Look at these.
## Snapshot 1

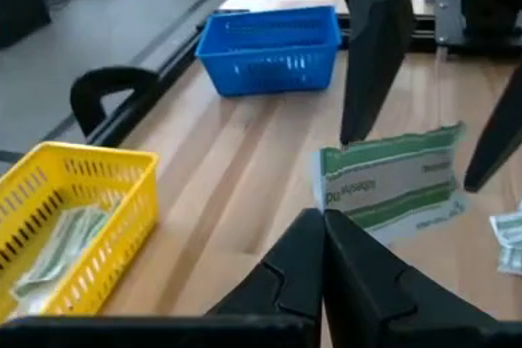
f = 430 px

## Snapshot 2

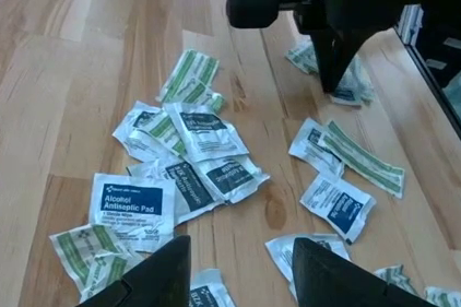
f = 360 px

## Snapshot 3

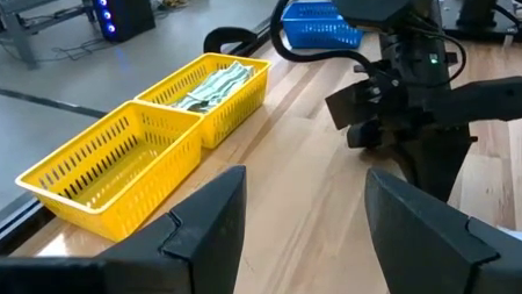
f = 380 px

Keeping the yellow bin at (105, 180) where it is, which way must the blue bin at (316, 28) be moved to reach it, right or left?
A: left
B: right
A
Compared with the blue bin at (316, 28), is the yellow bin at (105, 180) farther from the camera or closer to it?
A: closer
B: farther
A
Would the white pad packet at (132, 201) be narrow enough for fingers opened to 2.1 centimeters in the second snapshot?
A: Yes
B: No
B
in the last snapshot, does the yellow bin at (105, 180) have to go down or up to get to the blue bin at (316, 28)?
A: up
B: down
A
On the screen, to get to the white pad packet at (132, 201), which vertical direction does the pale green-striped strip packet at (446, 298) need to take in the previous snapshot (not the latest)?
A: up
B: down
A
